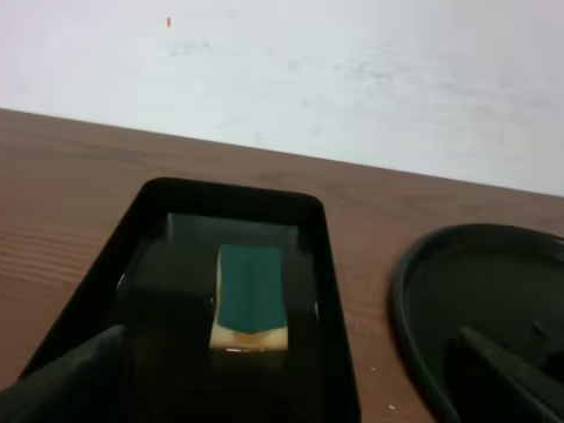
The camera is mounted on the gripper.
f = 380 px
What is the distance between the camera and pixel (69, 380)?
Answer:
about 6.9 cm
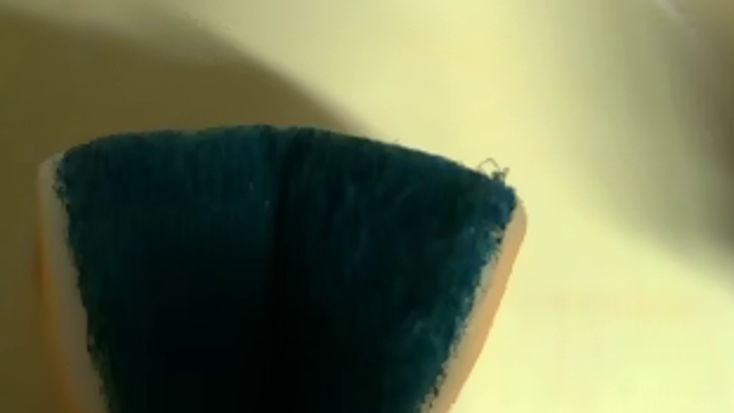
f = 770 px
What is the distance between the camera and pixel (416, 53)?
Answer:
about 13.5 cm
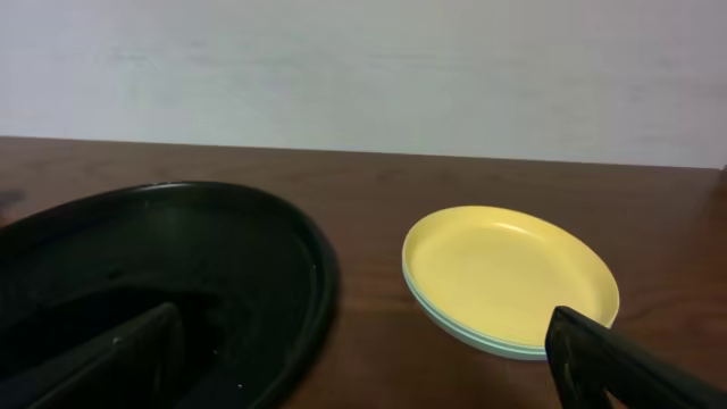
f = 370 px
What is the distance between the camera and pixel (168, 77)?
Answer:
about 56.5 cm
